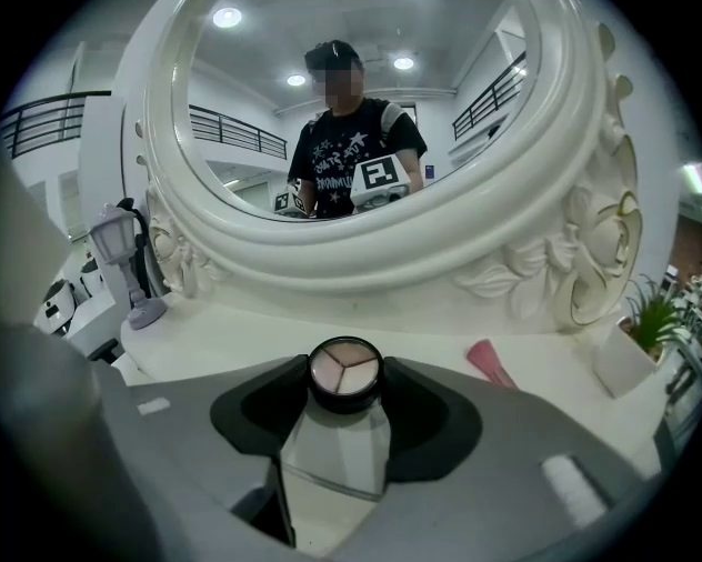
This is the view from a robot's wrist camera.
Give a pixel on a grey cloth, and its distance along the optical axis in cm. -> There isn't a grey cloth in this view.
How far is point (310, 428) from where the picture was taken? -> 7.9 centimeters
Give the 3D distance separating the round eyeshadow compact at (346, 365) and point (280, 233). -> 10.0 centimeters
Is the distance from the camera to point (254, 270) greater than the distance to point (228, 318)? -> no
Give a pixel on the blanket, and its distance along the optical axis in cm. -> The camera can't see the blanket from here.
